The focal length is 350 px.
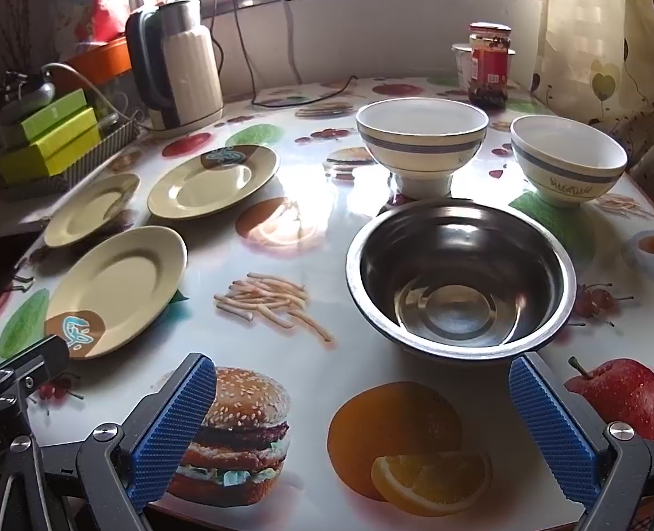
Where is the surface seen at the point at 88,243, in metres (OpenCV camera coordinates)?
(-0.272, -0.022, 0.335)

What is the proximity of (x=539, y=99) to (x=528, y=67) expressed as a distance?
0.131 meters

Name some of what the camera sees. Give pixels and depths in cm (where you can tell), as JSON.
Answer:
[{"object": "steel bowl", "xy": [461, 278], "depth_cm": 22.0}, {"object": "red-lidded jar", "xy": [489, 62], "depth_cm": 42.3}, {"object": "curtain", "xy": [643, 5]}]

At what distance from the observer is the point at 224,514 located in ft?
0.440

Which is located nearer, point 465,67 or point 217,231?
point 217,231

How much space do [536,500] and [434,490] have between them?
5.0 cm

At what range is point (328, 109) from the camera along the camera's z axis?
0.527 m

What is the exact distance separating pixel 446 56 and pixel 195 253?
0.665 m

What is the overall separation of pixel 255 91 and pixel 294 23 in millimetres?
184

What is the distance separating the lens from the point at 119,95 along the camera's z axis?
0.624 metres

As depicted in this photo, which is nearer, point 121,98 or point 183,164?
point 183,164

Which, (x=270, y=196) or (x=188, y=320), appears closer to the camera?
(x=188, y=320)

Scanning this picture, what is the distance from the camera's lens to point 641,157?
420 mm

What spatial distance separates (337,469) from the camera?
0.482ft

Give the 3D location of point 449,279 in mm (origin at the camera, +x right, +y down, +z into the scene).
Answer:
(80, 10, 221)

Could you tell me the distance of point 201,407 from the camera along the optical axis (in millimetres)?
102

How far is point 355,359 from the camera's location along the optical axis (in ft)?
0.632

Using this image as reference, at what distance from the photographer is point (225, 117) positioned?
1.934 feet
